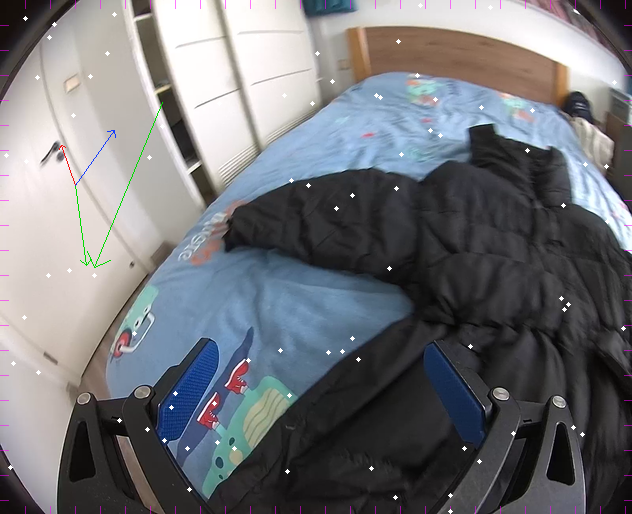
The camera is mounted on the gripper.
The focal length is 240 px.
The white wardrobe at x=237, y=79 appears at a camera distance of 81.4 cm.
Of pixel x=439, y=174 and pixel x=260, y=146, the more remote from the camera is pixel x=260, y=146.
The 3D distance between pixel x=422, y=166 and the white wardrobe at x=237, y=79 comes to 94.2 cm.
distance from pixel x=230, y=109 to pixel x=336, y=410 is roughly 114.8 cm
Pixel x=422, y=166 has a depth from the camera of 47.8 cm.
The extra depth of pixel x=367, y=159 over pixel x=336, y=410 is 34.7 cm.
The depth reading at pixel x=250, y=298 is 34.6 cm.
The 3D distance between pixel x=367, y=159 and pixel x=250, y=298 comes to 41.9 cm.
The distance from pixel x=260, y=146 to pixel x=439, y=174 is 100.2 cm.
